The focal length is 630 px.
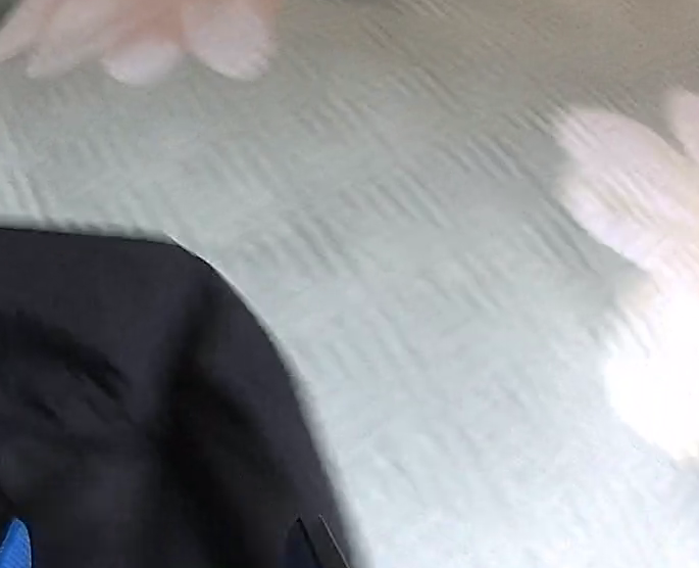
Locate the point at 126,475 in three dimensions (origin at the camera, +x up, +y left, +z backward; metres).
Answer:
(-0.055, 0.063, -0.164)

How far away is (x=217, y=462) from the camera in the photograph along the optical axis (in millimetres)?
166

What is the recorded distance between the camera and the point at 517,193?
22.4 cm

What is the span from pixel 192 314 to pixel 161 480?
5.1 cm

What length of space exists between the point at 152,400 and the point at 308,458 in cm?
4.9

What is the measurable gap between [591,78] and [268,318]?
6.94 inches

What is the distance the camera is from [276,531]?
0.158 meters

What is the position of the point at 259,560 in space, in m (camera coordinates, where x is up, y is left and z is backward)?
(-0.073, 0.022, -0.155)

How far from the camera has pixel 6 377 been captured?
171 mm

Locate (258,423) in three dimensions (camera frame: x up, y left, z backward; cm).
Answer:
(-3.9, 2.5, -17.1)

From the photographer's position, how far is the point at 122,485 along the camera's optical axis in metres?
0.162

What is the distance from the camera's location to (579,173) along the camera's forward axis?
0.226 m

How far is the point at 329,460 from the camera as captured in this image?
0.178 metres

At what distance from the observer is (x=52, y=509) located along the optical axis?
0.153 metres

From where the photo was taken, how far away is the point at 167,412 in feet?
0.570
